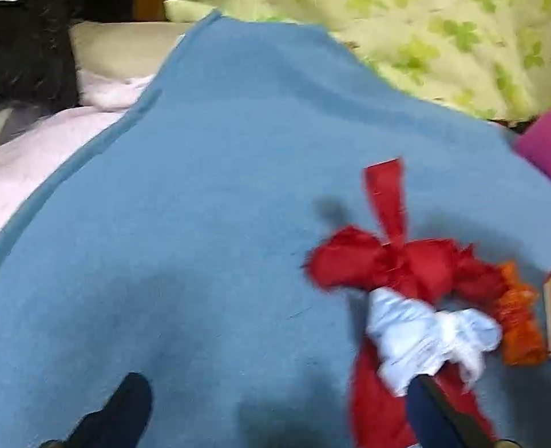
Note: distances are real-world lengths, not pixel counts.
est. distance the point at (x=289, y=126) to the point at (x=337, y=182) - 11.4cm
direct distance the point at (x=80, y=186)–the point at (x=445, y=183) - 34.6cm
distance camera to the point at (x=80, y=186) - 26.9cm
camera range to the point at (x=171, y=10) - 62.4cm
greater camera distance (the point at (x=289, y=126), the point at (x=337, y=182)) - The point at (x=289, y=126)
which farther the point at (x=198, y=106) vs the point at (x=230, y=263) - The point at (x=198, y=106)
lens-to-point at (x=445, y=183) distance - 33.3cm
